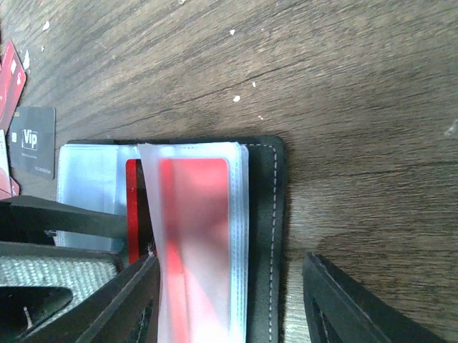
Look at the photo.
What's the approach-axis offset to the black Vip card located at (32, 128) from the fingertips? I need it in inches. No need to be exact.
approx. 6 inches

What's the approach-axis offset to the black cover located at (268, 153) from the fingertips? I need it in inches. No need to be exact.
approx. 1 inch

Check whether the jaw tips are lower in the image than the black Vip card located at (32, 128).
yes

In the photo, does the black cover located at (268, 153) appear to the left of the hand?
no

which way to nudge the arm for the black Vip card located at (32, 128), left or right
left

